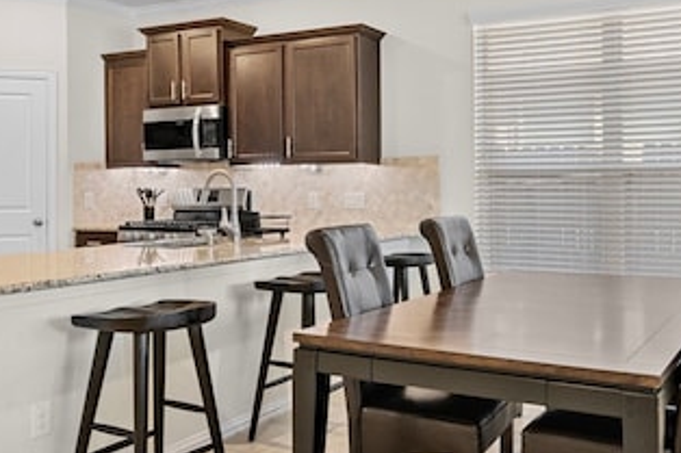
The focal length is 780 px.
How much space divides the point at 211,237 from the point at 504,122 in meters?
2.01

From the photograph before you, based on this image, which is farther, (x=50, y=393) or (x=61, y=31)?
(x=61, y=31)

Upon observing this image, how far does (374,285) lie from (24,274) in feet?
4.04

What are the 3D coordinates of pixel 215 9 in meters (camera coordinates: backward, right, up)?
(-6.15, -0.97, 1.71)

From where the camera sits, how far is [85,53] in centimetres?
633

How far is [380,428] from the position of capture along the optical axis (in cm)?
246

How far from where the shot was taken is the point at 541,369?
6.07 feet

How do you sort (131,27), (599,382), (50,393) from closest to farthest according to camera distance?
(599,382) → (50,393) → (131,27)

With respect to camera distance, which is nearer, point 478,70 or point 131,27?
point 478,70

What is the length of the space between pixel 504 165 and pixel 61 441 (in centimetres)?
310

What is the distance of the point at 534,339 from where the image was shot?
2.11m

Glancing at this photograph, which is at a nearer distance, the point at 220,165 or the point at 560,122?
the point at 560,122

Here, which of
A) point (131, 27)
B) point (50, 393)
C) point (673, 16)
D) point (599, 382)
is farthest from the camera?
point (131, 27)

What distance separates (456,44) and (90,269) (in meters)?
2.99

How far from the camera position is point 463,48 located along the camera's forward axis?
5051 mm

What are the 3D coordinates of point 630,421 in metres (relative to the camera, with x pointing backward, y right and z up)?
(-1.77, 0.66, -0.44)

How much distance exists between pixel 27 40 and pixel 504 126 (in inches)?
144

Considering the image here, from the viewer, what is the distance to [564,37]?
471cm

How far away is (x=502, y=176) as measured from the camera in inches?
197

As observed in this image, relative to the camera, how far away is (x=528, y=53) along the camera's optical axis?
15.9ft

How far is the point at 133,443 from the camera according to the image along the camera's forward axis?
105 inches

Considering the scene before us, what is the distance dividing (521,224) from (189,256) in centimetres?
231

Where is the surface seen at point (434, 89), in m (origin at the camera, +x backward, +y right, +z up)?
(-5.18, 0.64, 0.92)
